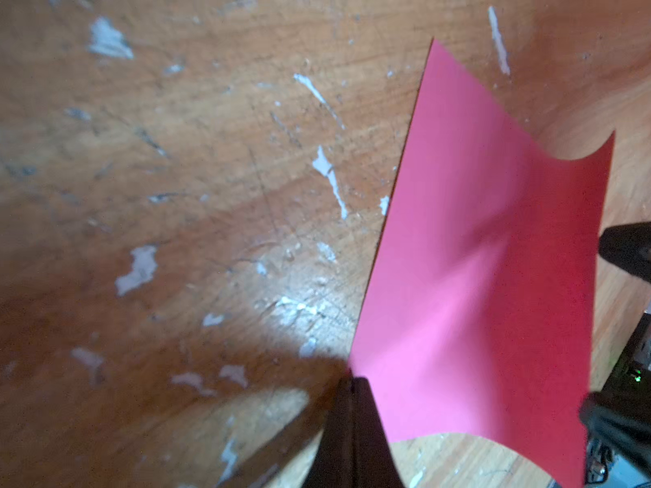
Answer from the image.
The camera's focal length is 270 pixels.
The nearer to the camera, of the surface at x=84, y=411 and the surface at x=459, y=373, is the surface at x=84, y=411.
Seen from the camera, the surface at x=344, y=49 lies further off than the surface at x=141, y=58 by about 0.020 metres.
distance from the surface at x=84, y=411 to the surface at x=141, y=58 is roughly 0.072 metres
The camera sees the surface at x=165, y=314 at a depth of 0.069 metres.
